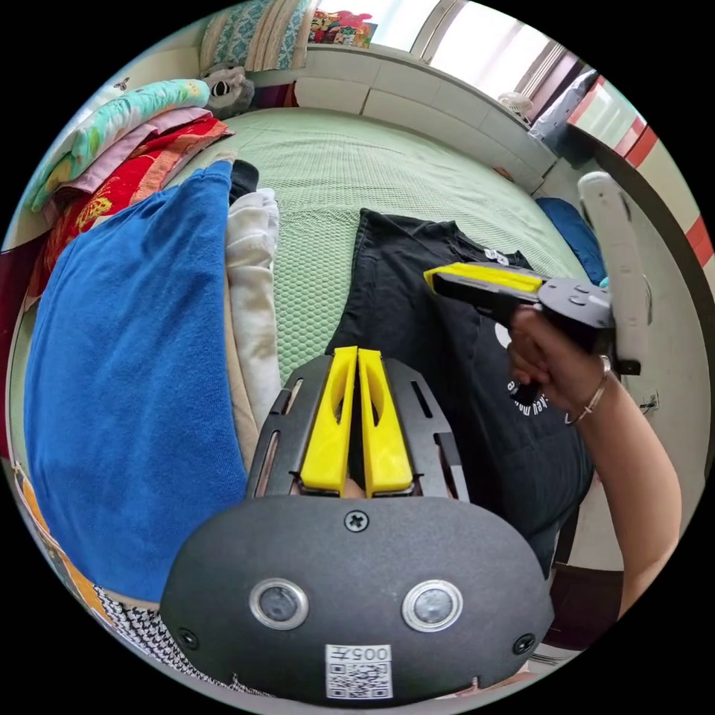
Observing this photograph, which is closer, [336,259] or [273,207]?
[273,207]

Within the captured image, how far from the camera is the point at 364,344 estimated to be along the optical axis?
0.691 ft

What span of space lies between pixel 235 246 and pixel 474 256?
0.385 metres

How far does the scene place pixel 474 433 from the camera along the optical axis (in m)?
0.228

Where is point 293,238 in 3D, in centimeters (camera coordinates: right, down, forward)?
(-9.3, -16.6, 24.2)

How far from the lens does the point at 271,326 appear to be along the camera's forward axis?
0.410 feet

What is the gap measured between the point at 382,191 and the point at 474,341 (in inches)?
13.14

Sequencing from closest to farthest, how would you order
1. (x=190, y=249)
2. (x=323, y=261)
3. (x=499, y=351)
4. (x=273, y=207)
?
(x=190, y=249)
(x=273, y=207)
(x=323, y=261)
(x=499, y=351)

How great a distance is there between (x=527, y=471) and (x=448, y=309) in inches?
10.86

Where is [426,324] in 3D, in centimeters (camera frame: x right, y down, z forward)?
(7.9, -4.8, 24.9)

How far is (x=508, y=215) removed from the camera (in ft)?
1.703

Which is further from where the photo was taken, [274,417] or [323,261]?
[323,261]

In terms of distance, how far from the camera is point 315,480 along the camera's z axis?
0.204 ft

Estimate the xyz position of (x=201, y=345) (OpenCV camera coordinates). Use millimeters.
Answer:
(-88, -10, 94)

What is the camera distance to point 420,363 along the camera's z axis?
232 mm

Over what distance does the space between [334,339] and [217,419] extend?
0.419 ft

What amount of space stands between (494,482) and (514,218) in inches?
33.14

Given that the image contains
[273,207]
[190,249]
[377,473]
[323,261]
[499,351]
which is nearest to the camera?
[377,473]

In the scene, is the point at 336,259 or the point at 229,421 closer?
the point at 229,421

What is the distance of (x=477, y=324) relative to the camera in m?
0.281

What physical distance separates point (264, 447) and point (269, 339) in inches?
3.02

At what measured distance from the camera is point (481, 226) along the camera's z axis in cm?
39.0

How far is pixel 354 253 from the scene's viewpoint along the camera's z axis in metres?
0.245
